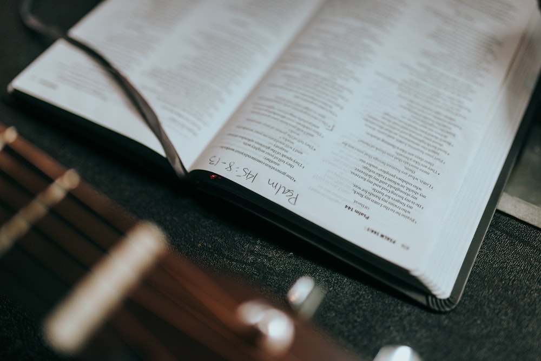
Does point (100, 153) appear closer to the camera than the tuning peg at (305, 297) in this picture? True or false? false
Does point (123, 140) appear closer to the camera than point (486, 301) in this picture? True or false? false
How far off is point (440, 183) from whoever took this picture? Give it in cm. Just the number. 18.1
